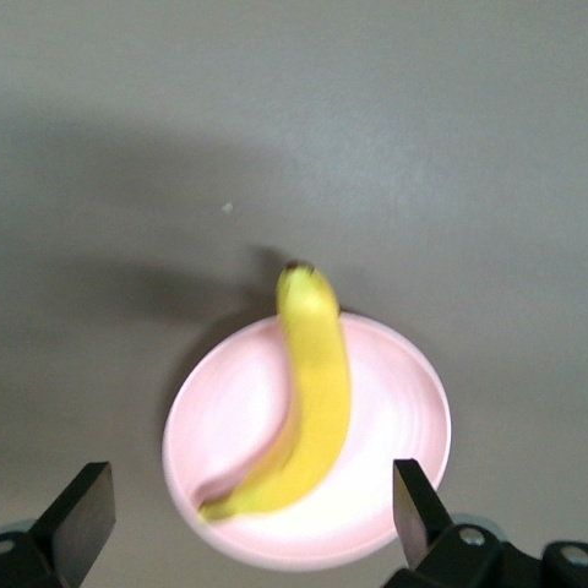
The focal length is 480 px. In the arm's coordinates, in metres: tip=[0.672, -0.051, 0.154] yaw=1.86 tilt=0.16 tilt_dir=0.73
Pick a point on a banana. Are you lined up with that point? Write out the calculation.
Banana: pixel (301, 456)
Spot straight below the gripper: (250, 334)
Gap right in the picture: about 0.029 m
Gap up in the picture: about -0.071 m
Picture right, in the arm's axes = (cos(yaw), sin(yaw)) = (cos(1.86), sin(1.86)) = (-0.285, 0.958)
Picture up, in the arm's axes = (-sin(yaw), cos(yaw)) = (-0.958, -0.285)
Move = gap right * picture right + gap up * picture up = 0.029 * (-0.285, 0.958) + (-0.071) * (-0.958, -0.285) = (0.060, 0.048) m
Target = tip + move = (0.672, -0.051) + (0.060, 0.048) = (0.732, -0.003) m
Length of the move = sqrt(0.060^2 + 0.048^2) = 0.077 m
Lined up (within 0.02 m)? 0.077 >= 0.02, so no
